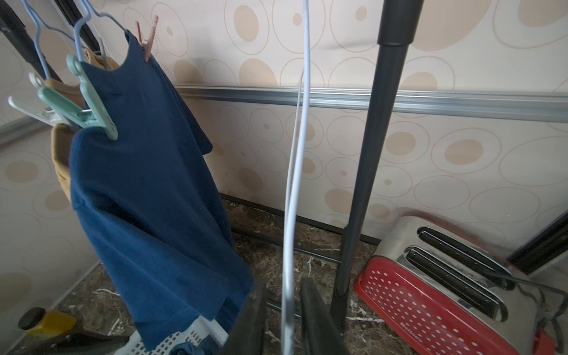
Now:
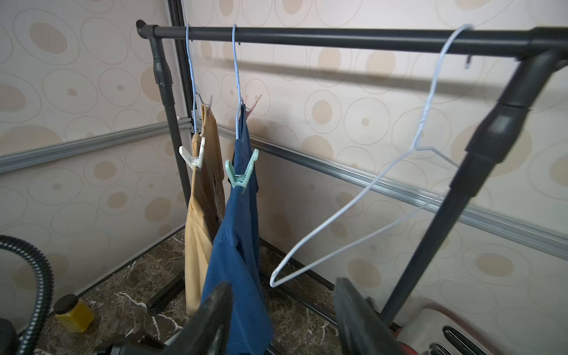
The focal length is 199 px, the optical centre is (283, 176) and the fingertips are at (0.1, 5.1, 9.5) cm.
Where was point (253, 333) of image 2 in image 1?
[190, 295]
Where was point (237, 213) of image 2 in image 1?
[90, 163]
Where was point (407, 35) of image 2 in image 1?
out of view
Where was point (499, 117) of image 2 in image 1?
out of view
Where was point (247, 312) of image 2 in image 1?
[172, 277]
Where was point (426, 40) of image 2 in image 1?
out of view
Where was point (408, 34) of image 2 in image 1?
out of view
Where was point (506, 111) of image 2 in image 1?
out of view
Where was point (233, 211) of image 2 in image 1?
[77, 161]
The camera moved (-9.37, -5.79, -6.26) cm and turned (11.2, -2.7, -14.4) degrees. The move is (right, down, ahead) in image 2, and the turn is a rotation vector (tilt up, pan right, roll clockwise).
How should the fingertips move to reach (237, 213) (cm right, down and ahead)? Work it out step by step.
Match in image 1: (90, 163)
Lens distortion: small
Corrected for the turn = (90, 163) rotated by (-11.2, 2.7, 14.4) degrees = (114, 157)
Disparity in x = 114 - 237 = -123 px
Pixels from centre = 114 - 283 = -169 px
Depth = (focal length * move right - pixels from centre * move ahead) / disparity = (199 * (-9.37) - (-169) * (-6.26)) / (-123) = (-1864.63 - 1057.94) / (-123) = -2922.57 / (-123) = 23.8 cm
Right of the camera ≈ -5.5 cm
Down from the camera ≈ 4.2 cm
Offset = (right, down, depth) - fingertips = (-5.5, 4.2, 23.8) - (0.1, 5.1, 9.5) = (-5.6, -0.9, 14.3) cm
If I closed now, would that point be between the fingertips? no
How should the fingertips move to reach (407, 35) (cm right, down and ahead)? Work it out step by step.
Match in image 1: out of view, so can't triangulate
Estimated depth ≈ 19.8 cm
Right of the camera ≈ 12.5 cm
Down from the camera ≈ -13.1 cm
Offset = (right, down, depth) - fingertips = (12.5, -13.1, 19.8) - (0.1, 5.1, 9.5) = (12.4, -18.2, 10.3) cm
If I closed now, would that point be between the fingertips? no
